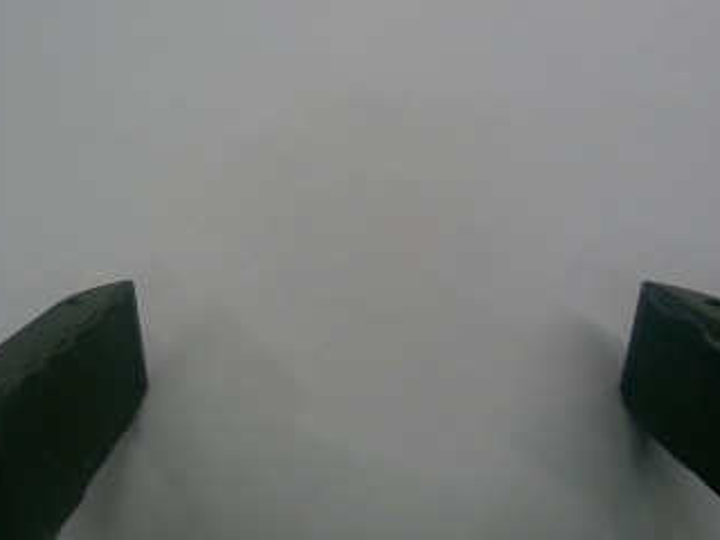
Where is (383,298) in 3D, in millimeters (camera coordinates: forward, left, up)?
(103, -5, -6)

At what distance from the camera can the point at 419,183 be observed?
0.380 ft

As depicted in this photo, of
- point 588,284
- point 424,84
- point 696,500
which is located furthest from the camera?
point 424,84

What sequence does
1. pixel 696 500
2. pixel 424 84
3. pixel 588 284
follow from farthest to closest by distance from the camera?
pixel 424 84 → pixel 588 284 → pixel 696 500

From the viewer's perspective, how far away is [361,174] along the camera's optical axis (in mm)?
116

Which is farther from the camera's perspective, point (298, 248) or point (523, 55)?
point (523, 55)

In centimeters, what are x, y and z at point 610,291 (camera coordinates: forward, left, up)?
(10.5, -5.3, -0.4)

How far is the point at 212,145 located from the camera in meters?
0.119

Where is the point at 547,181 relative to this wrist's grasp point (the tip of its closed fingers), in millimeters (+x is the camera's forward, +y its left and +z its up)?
(4, -40, 27)

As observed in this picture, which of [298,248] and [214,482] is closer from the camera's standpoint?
[214,482]

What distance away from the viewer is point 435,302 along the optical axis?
0.338 ft

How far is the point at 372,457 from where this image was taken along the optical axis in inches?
3.53

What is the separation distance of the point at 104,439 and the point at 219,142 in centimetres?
7.4

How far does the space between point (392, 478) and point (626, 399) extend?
0.043 metres

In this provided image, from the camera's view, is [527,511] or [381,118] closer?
[527,511]

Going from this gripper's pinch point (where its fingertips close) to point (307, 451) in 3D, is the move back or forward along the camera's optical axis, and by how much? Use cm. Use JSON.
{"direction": "back", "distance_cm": 2.3}

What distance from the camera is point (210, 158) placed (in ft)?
0.384

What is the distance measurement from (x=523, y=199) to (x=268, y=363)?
0.068 metres

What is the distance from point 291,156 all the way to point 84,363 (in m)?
0.069

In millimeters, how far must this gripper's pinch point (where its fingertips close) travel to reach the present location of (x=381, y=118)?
46

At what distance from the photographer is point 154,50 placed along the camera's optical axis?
0.435 feet

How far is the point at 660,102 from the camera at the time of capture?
0.424ft

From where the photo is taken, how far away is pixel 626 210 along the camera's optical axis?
4.48 inches

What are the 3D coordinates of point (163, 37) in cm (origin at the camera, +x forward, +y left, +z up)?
(13.5, 5.6, 6.6)

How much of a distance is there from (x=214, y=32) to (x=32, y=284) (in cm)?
8.4

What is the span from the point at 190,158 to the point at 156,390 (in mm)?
58

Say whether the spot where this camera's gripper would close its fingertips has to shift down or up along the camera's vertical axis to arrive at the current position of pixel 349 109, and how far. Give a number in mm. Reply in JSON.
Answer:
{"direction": "up", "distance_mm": 47}
